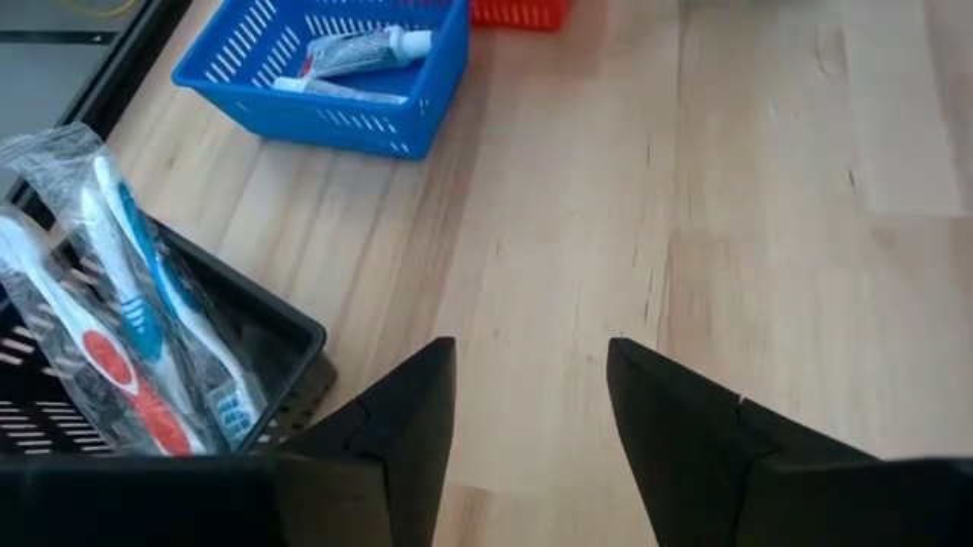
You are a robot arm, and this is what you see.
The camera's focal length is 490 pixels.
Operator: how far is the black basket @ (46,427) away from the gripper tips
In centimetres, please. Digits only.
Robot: 25
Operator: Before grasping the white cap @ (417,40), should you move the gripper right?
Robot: no
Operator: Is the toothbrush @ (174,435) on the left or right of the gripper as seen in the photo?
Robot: left
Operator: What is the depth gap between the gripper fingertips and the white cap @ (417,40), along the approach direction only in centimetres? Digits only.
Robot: 25
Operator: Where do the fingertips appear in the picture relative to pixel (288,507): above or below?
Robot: above
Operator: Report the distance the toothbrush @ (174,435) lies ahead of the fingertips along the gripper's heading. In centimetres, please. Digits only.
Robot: 7
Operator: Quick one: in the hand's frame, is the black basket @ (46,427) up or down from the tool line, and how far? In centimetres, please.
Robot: down: 9
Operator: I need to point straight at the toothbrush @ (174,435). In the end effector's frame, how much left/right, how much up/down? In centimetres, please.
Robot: left: 14, then down: 8
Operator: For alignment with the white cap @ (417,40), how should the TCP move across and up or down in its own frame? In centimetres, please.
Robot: left: 6, then up: 9
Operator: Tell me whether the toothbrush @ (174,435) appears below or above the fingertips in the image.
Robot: below
